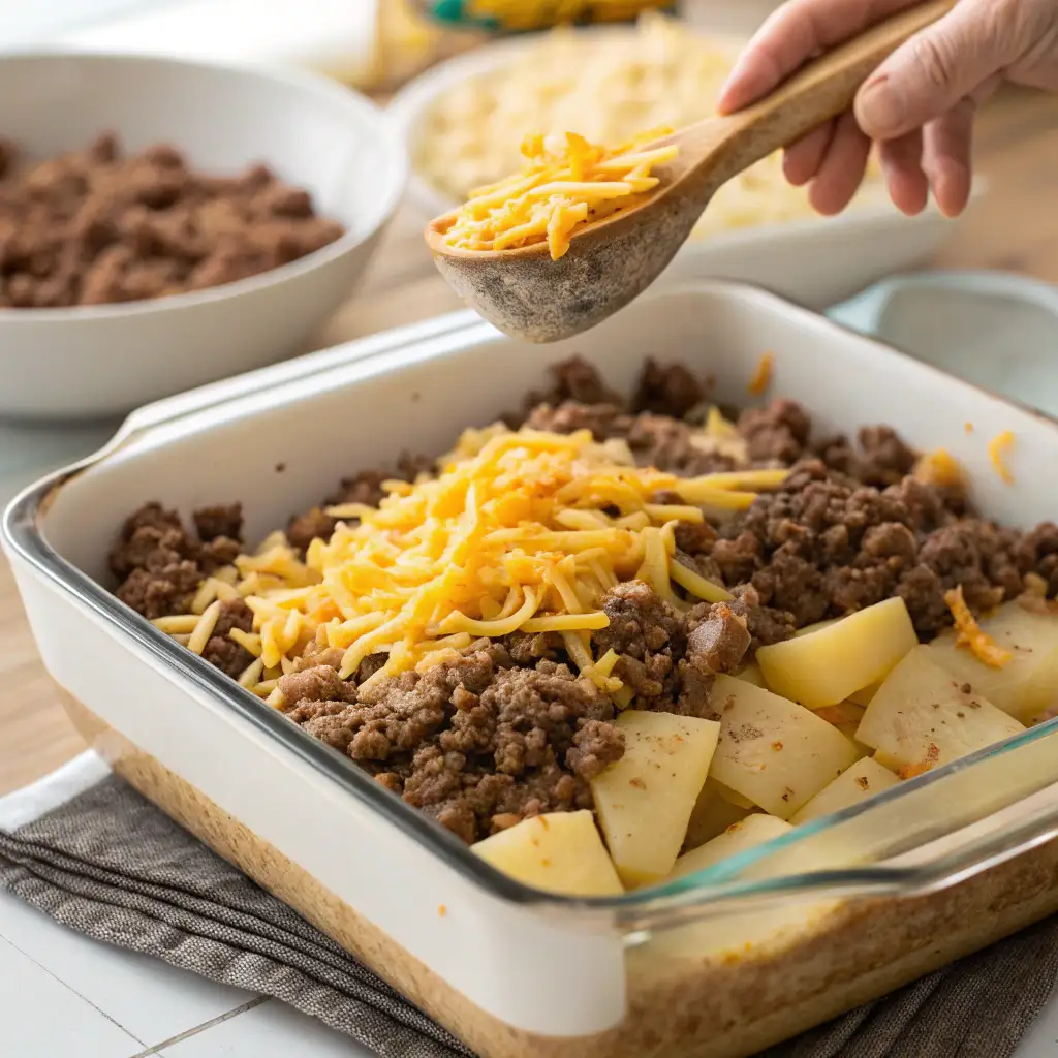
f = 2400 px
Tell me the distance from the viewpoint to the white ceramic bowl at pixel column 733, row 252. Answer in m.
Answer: 0.918 m.
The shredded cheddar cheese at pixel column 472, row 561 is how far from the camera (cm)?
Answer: It's about 68.1 cm away.
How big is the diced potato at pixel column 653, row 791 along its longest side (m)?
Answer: 0.047 m.
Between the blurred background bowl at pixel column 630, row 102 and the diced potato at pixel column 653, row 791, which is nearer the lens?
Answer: The diced potato, by the look of it.
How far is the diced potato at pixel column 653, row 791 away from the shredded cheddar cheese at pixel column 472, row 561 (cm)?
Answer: About 8.8 cm, straight-line.
